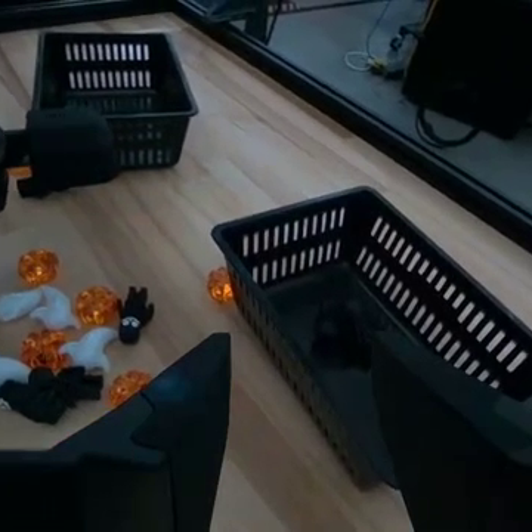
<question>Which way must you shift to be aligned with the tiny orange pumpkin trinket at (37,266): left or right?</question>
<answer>Left.</answer>
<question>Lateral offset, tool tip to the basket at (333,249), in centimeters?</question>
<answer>Probably 3.8 cm right.</answer>
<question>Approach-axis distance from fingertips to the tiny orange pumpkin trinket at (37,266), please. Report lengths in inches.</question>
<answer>7.0 in in the pointing direction.</answer>
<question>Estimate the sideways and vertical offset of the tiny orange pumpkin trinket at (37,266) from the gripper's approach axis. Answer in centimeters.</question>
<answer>It's 14.6 cm left and 4.7 cm down.</answer>
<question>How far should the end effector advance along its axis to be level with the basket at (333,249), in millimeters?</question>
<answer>204 mm ahead.</answer>
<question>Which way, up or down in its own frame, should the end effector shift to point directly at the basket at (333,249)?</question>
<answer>You'd move down.</answer>
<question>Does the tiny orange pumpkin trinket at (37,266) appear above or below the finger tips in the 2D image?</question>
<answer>The tiny orange pumpkin trinket at (37,266) appears above the finger tips in the 2D image.</answer>
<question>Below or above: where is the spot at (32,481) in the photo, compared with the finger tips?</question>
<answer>In the photo, the spot at (32,481) is below the finger tips.</answer>
